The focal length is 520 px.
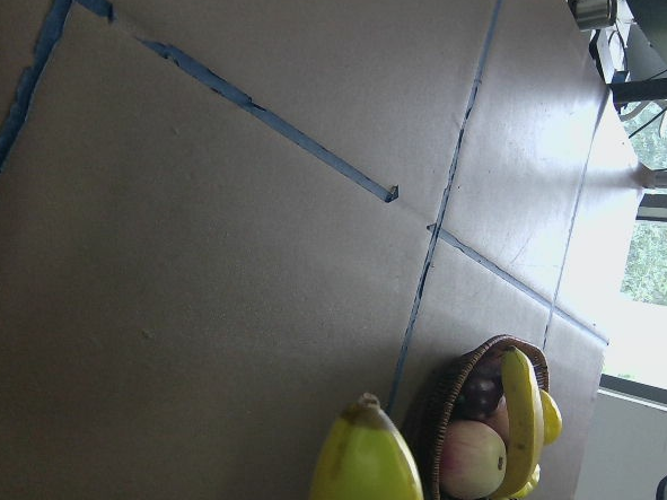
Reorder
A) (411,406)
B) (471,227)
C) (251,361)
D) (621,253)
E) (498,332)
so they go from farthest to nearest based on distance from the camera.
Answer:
(621,253), (498,332), (471,227), (411,406), (251,361)

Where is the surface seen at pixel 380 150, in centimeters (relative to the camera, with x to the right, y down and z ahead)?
(4.2, -8.8, 46.8)

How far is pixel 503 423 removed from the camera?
57.7 cm

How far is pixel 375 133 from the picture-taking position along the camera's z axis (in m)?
0.460

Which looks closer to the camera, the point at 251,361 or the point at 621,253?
the point at 251,361

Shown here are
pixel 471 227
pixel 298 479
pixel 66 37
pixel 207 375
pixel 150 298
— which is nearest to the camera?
pixel 66 37

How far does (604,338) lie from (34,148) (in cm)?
114.3

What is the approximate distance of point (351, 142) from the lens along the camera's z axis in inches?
17.26

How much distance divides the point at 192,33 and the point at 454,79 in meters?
0.312

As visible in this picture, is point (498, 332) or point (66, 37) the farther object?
point (498, 332)

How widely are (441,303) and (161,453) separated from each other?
34.2 centimetres

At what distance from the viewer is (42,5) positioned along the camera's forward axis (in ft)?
0.844

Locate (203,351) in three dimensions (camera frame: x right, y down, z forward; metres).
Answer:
(-0.087, 0.068, 0.352)

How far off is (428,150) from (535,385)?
28.3 centimetres

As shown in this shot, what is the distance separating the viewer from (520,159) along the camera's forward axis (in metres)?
0.689

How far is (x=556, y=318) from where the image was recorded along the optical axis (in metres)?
0.871

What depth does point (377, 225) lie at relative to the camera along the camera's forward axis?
18.81 inches

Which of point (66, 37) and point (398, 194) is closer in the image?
point (66, 37)

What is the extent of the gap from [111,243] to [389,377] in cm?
31.6

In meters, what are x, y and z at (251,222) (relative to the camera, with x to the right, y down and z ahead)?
(-0.058, -0.019, 0.369)

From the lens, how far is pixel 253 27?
35.2cm

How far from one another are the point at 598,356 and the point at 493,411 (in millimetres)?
654

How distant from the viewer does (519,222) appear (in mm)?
709
